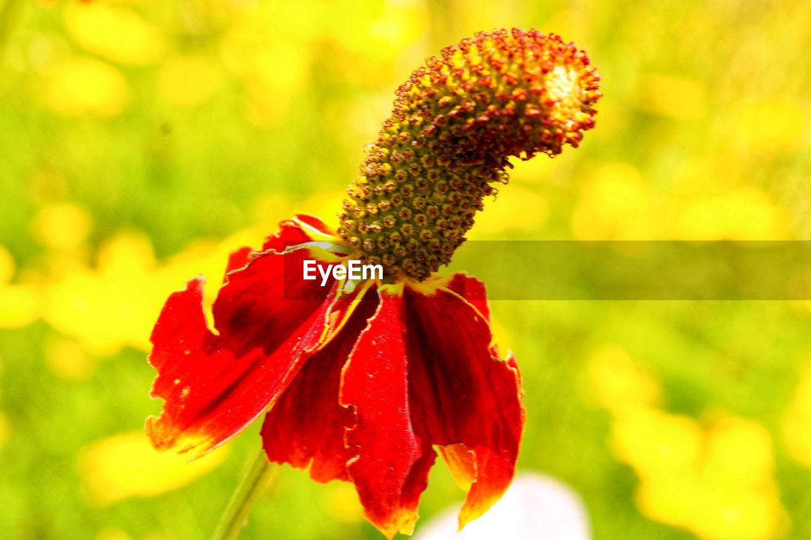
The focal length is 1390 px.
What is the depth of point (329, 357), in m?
0.13
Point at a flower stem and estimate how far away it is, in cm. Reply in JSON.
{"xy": [243, 499], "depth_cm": 12.6}
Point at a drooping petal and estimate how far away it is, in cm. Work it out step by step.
Location: (462, 395)
Endpoints: (436, 293), (494, 502)
Span in the image = sqrt((494 - 436)**2 + (502 - 293)**2) = 217 px
True span ~ 2.0 cm
Distance from the camera = focal length * true span / span in the image = 1390 * 2.0 / 217 = 12.8 cm
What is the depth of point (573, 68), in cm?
12.3
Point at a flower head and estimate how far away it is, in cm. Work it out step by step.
Location: (393, 325)
Endpoints: (275, 459), (552, 37)
Span in the image = sqrt((552 - 275)**2 + (459 - 37)**2) = 505 px
True span ~ 4.7 cm
Distance from the camera = focal length * true span / span in the image = 1390 * 4.7 / 505 = 12.9 cm
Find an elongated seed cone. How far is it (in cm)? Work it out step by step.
Location: (462, 143)
Endpoints: (358, 250), (572, 43)
Span in the image = sqrt((572 - 358)**2 + (250 - 43)**2) = 298 px
True span ~ 2.7 cm
Distance from the camera = focal length * true span / span in the image = 1390 * 2.7 / 298 = 12.6 cm
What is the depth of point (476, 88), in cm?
12.2
